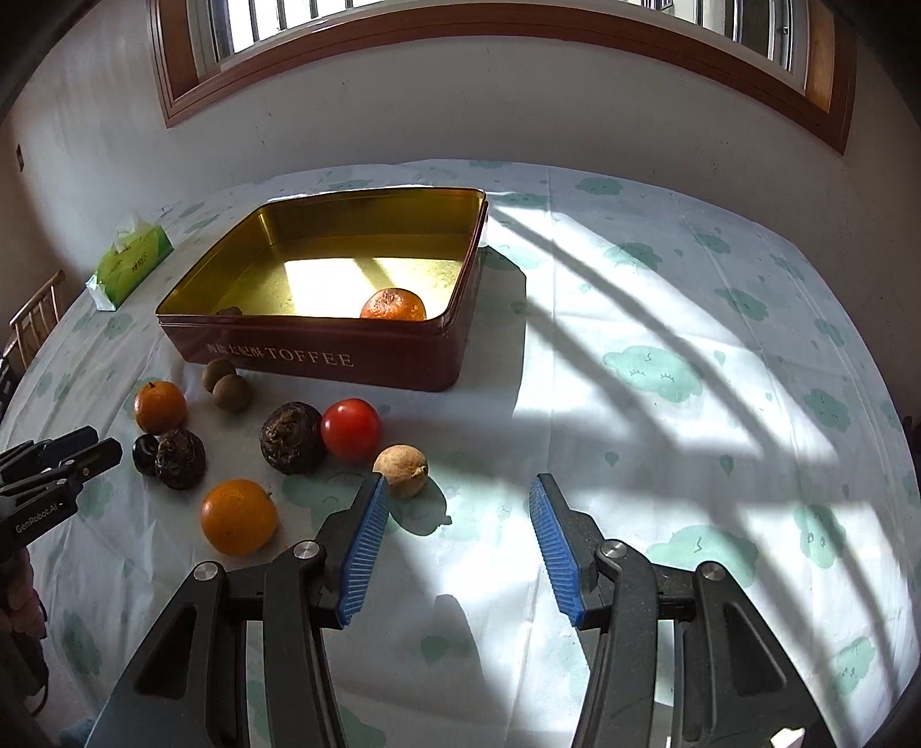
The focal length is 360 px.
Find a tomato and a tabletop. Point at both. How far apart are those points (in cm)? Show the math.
Tomato: pixel (351, 429), depth ≈ 15.9 cm
Tabletop: pixel (662, 432), depth ≈ 17.4 cm
Offset in the image plane ≈ 16.4 cm
Depth offset = 17.4 − 15.9 = 1.5 cm
Straight-line distance = √(offset in the image plane² + depth offset²) = √(16.4² + 1.5²) = 16.5 cm
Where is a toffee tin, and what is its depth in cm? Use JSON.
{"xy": [323, 357], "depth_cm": 19.0}
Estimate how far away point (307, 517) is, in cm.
15.6
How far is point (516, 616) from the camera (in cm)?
12.6
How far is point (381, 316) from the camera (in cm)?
19.2
